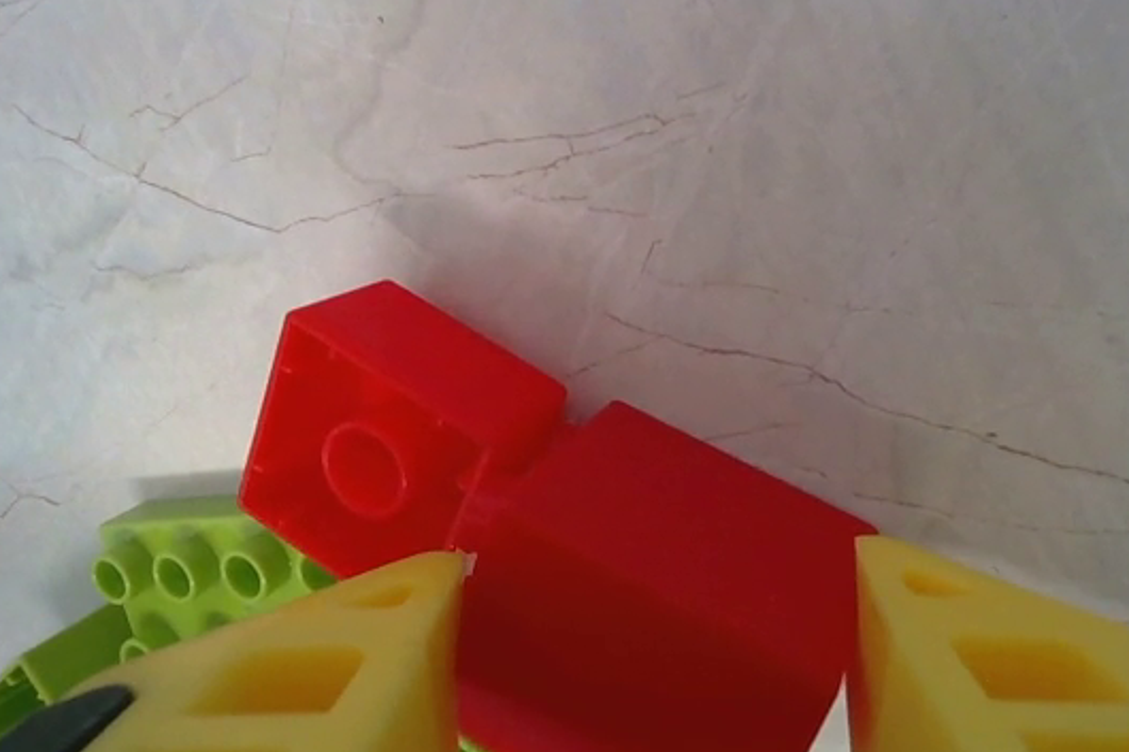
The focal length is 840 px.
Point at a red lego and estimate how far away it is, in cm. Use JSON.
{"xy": [661, 597], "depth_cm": 8.2}
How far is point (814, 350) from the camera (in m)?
0.103
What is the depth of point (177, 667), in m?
0.067
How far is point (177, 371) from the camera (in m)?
0.145
